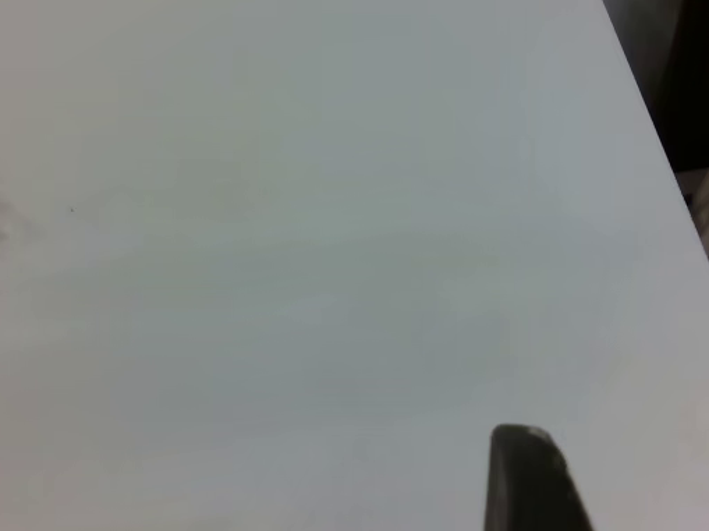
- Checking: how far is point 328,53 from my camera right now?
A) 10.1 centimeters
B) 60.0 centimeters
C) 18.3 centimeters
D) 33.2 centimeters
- B
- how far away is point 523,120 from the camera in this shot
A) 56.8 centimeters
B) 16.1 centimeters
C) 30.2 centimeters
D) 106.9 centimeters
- A
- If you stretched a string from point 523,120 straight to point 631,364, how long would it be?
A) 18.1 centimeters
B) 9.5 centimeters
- A
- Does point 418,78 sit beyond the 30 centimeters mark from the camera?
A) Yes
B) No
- A
